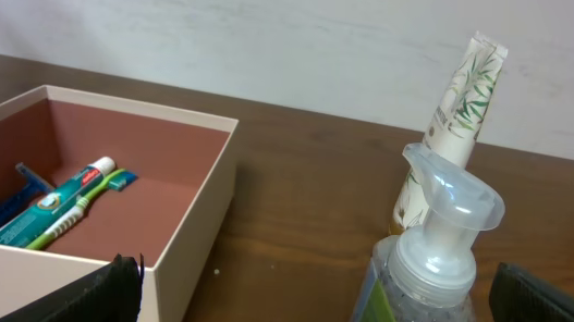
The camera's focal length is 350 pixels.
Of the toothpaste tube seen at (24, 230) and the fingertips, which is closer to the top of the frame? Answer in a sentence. The toothpaste tube seen at (24, 230) is nearer the top of the frame than the fingertips.
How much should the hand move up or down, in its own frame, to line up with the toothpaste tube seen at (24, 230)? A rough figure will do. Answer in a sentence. In gripper coordinates, the vertical correction needed to align with the toothpaste tube seen at (24, 230) is 9 cm down.
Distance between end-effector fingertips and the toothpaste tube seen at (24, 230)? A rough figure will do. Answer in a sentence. Measured from the fingertips, the toothpaste tube seen at (24, 230) is 29 cm away.
